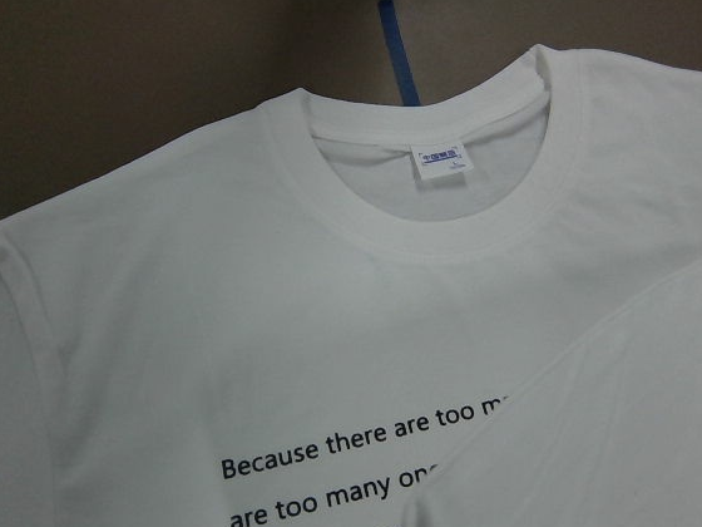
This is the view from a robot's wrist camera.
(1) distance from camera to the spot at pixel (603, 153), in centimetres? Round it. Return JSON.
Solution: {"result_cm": 34}
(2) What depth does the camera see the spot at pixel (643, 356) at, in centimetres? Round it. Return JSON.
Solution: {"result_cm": 29}
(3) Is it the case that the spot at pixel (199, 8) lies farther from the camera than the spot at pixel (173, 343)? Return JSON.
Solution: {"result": true}
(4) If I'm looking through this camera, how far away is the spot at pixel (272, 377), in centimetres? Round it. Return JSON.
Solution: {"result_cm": 29}
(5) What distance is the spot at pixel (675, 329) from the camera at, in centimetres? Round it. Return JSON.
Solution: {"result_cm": 30}
